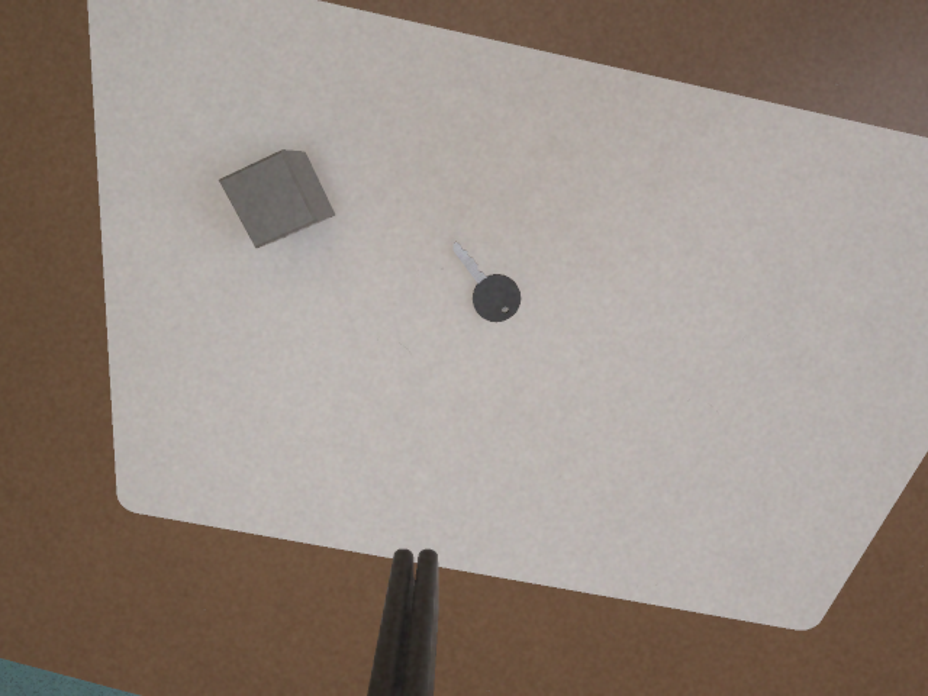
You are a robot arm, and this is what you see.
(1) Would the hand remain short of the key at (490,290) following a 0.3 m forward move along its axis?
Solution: No.
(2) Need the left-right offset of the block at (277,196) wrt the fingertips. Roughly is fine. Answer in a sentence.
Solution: To be in line with the block at (277,196), the fingertips should slide 0.08 m to the left.
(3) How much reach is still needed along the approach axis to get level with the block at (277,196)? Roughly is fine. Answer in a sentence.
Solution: The gripper's remaining advance to be level with the block at (277,196) is 0.15 m.
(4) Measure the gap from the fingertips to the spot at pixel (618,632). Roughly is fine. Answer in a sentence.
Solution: The gap from the gripper tips to the spot at pixel (618,632) is around 0.33 m.
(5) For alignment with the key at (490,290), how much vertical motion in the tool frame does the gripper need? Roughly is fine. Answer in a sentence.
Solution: In the wrist view, the vertical jog that puts the tool tip in line with the key at (490,290) is 0.02 m up.
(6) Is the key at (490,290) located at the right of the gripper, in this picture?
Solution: Yes.
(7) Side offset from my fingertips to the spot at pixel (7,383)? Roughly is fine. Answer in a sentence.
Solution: The lateral shift required before the jaws line up with the spot at pixel (7,383) is 0.27 m to the left.
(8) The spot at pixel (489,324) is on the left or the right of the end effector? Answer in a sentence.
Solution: In this image, the spot at pixel (489,324) sits on the gripper's right.
